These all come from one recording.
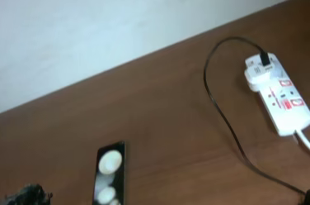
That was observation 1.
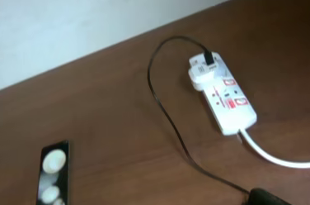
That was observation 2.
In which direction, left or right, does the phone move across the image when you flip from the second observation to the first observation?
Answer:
Right
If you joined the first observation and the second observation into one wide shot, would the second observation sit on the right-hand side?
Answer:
Yes
